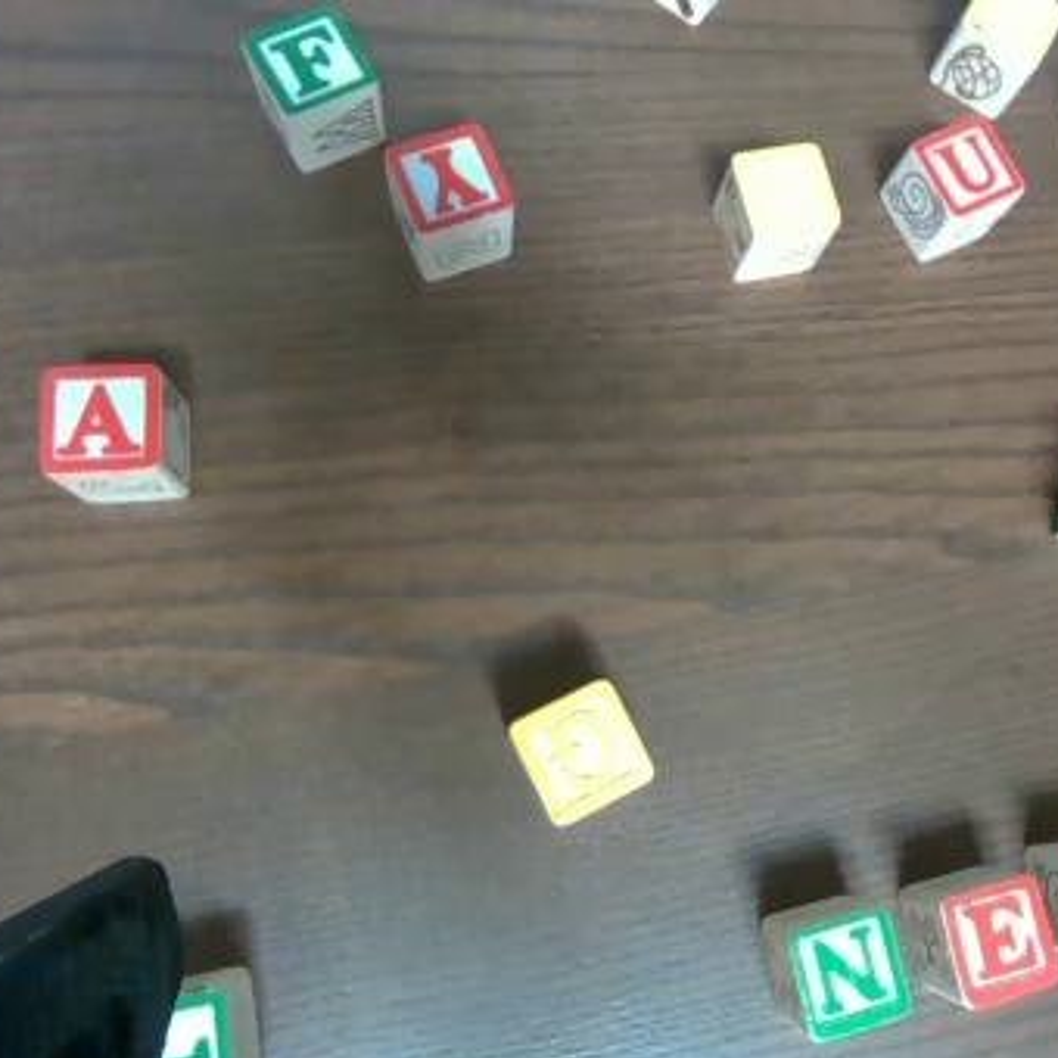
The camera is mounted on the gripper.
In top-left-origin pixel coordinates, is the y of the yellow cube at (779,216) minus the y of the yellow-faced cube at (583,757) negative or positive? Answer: negative
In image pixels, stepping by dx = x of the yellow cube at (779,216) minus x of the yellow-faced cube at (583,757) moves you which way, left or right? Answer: right
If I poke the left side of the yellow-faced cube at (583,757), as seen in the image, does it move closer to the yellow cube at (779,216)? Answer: yes
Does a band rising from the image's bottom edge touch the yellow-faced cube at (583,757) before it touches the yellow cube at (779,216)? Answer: yes
